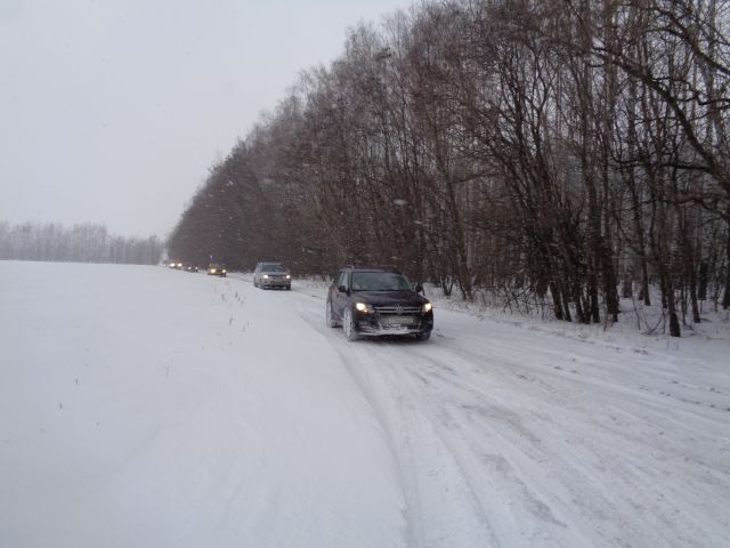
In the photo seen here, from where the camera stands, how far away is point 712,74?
9977 mm

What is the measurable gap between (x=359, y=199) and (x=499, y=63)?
50.9 ft

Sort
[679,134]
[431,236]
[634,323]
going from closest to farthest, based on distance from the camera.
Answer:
[679,134] < [634,323] < [431,236]

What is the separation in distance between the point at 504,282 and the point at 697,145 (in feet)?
26.9

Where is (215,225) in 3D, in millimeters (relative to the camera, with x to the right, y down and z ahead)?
(-21923, -7086, 64875)

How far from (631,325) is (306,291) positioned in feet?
65.5

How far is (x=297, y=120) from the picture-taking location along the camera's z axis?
3597 centimetres

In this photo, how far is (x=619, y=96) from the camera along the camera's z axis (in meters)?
12.3

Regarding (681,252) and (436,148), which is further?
(436,148)

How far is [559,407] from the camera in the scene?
559 cm

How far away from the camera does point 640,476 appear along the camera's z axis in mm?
3797

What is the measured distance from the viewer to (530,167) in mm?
14148

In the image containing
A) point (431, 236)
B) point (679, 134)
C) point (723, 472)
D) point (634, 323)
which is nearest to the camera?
point (723, 472)

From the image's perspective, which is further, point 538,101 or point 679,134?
point 538,101

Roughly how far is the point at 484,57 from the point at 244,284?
969 inches

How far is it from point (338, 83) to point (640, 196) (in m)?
19.2

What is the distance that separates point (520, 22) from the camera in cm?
1258

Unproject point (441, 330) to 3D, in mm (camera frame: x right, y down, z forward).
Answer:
(2102, 1541, 12117)

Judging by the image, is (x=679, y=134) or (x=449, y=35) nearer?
(x=679, y=134)

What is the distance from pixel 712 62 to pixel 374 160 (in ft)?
66.0

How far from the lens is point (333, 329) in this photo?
12562 millimetres

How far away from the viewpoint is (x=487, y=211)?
15.6m

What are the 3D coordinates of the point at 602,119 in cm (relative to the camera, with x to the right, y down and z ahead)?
(662, -430, 1236)
